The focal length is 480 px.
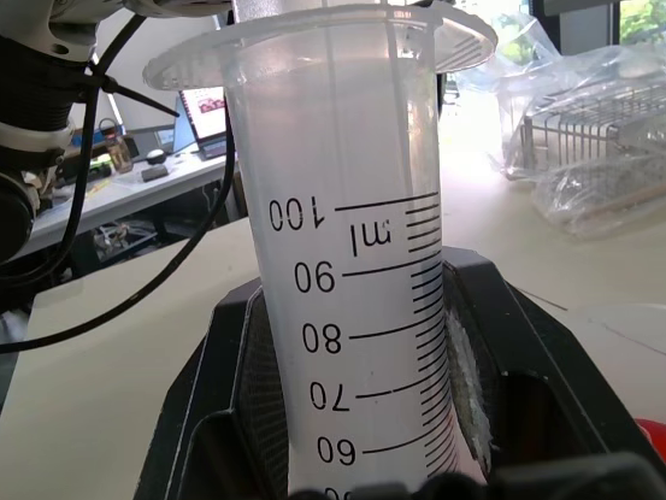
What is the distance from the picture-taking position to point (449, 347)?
0.085m

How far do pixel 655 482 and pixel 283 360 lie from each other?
5.2 cm

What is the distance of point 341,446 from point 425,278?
0.104 ft

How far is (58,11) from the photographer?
0.197m

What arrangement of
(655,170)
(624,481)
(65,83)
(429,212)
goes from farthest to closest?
(655,170), (65,83), (429,212), (624,481)

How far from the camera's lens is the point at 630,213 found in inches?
16.25

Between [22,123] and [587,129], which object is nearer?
[22,123]

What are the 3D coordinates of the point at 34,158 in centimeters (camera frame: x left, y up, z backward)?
(15.1, 4.7, -23.3)

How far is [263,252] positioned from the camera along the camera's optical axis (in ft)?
0.258

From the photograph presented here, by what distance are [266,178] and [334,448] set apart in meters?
0.047

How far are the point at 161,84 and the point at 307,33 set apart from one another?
0.090ft

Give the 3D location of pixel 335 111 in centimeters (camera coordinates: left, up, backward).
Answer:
(0.0, 2.0, -7.0)

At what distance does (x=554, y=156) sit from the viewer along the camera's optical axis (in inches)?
18.72

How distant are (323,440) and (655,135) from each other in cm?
45.2

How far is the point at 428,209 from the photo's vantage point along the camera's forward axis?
7.6 cm

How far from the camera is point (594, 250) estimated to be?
1.333 ft

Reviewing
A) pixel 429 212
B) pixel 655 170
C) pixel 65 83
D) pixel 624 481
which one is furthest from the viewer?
pixel 655 170

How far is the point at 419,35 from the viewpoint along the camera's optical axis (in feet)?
0.239

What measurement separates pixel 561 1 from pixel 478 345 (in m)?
0.900

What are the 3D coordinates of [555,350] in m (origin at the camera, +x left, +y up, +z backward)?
(-0.030, -0.013, -0.064)

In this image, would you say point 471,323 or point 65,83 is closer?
point 471,323

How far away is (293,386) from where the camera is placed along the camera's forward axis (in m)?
0.080

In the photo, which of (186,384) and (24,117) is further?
(24,117)
